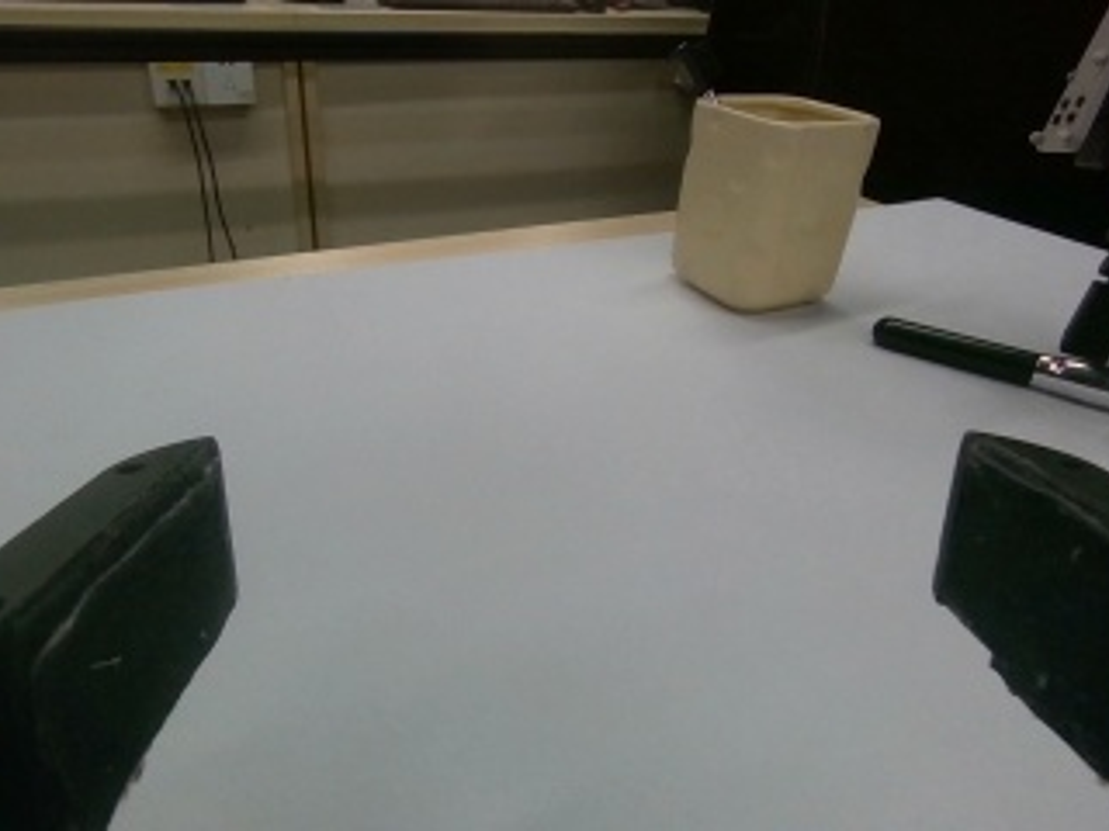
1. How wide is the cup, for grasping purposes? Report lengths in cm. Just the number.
9.8
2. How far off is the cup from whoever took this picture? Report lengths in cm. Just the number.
40.0
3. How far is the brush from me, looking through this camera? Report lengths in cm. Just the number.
38.4
